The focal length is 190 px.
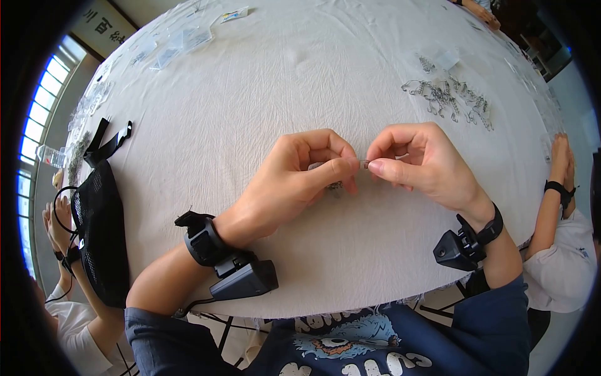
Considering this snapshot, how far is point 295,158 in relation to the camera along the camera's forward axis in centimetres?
15.4

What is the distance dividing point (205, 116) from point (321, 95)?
0.526ft

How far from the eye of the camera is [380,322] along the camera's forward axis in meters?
0.264

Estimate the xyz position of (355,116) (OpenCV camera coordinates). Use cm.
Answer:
(5.2, -9.6, 21.6)

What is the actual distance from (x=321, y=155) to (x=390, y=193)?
90mm

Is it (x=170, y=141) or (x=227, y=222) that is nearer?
(x=227, y=222)

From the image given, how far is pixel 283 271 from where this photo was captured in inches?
7.47

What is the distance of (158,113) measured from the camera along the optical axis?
224 millimetres

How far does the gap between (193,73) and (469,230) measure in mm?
452

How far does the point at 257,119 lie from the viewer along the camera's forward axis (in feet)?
0.711

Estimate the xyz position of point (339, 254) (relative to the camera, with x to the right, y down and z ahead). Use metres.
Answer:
(0.028, 0.060, 0.193)

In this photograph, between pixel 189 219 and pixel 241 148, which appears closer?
pixel 189 219

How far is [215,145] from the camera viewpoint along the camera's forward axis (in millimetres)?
213

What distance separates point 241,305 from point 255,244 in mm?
76

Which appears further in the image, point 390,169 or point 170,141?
point 170,141

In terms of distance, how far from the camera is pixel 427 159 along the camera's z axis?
140 mm

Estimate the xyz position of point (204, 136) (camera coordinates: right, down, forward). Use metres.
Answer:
(-0.141, -0.078, 0.215)

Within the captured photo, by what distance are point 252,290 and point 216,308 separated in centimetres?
9.0

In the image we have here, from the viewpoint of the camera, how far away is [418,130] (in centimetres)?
13.6

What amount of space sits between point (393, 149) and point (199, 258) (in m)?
0.206

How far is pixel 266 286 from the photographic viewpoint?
14.7cm
